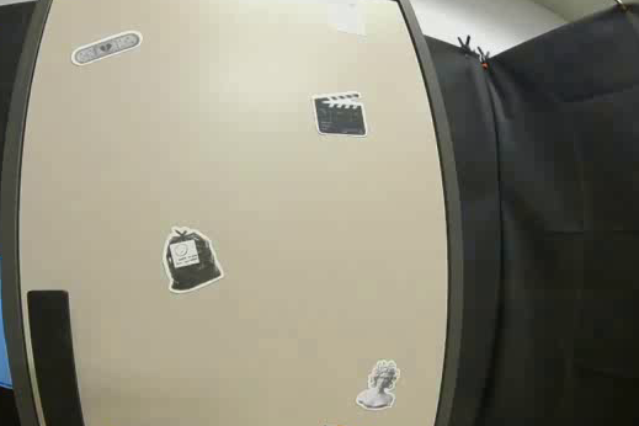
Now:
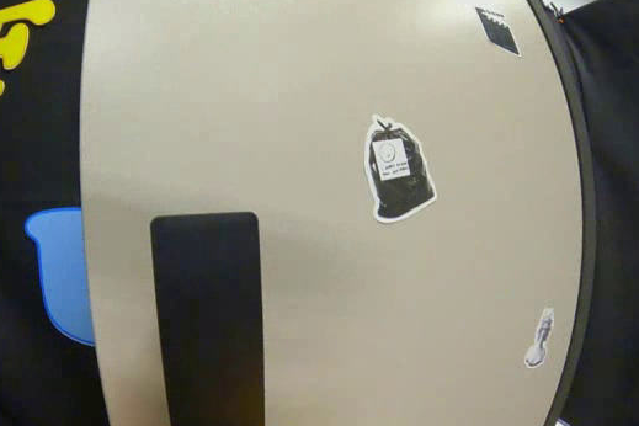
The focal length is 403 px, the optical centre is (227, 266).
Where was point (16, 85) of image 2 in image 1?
out of view
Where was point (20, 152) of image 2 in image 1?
out of view
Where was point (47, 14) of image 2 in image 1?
out of view
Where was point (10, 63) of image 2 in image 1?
out of view
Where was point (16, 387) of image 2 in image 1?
out of view
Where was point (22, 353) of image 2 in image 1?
out of view
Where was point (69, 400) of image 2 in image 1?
out of view
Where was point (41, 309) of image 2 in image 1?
out of view
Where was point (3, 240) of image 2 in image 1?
out of view
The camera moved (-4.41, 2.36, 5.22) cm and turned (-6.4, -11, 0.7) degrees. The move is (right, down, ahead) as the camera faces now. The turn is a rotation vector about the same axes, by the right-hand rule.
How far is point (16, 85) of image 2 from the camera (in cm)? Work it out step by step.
Same point in image 1: out of view, so can't triangulate
Estimated depth ≈ 68.6 cm
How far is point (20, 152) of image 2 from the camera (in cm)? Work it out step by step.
Same point in image 1: out of view, so can't triangulate
Estimated depth ≈ 70.1 cm
